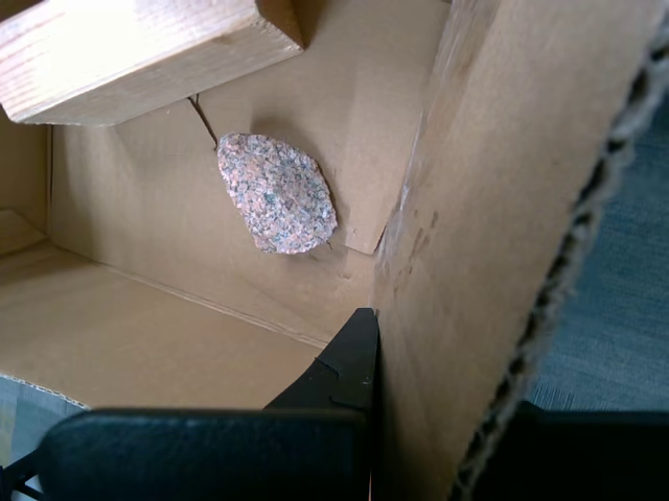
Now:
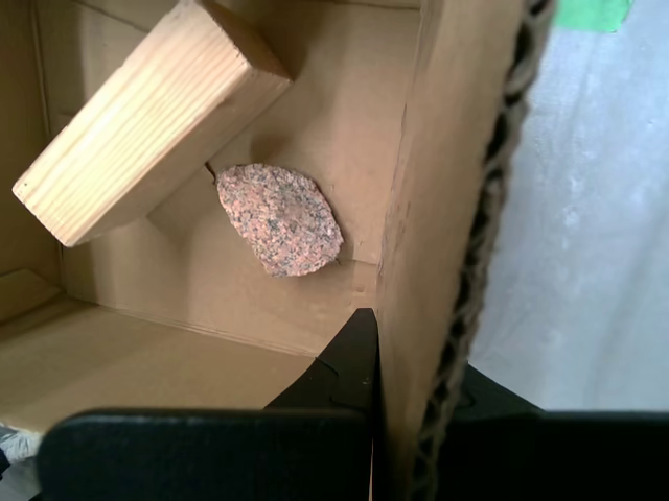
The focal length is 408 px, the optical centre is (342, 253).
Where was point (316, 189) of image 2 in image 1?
[317, 169]
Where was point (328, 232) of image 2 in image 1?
[323, 214]
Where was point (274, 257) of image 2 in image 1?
[265, 232]
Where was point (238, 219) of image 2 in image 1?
[235, 189]
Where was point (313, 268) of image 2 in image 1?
[303, 248]
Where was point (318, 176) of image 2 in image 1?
[320, 157]
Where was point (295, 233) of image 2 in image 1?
[290, 210]
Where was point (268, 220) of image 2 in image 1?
[264, 194]
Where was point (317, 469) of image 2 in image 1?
on the gripper
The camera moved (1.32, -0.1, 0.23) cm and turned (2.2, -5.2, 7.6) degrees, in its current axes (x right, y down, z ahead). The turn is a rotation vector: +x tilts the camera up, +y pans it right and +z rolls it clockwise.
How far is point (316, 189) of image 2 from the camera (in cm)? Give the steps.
In image 1: (317, 169)
Lens distortion: small
Without the rotation = (317, 169) rotated by (-2.2, 5.2, -7.6) degrees = (344, 187)
Parallax in x = 344 − 316 = 28 px
Pixels from centre = 344 − 342 = 2 px
Depth = (focal length × move right − pixels from centre × move ahead) ÷ parallax = (408 × 1.32 − 2 × 0.23) ÷ 28 = (538.56 − 0.46) ÷ 28 = 538.1 ÷ 28 = 19.2 cm
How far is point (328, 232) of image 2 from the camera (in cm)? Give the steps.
In image 1: (323, 214)
Lens distortion: small
Without the rotation = (323, 214) rotated by (-2.2, 5.2, -7.6) degrees = (356, 230)
Parallax in x = 356 − 328 = 28 px
Pixels from centre = 356 − 342 = 14 px
Depth = (focal length × move right − pixels from centre × move ahead) ÷ parallax = (408 × 1.32 − 14 × 0.23) ÷ 28 = (538.56 − 3.22) ÷ 28 = 535.34 ÷ 28 = 19.1 cm
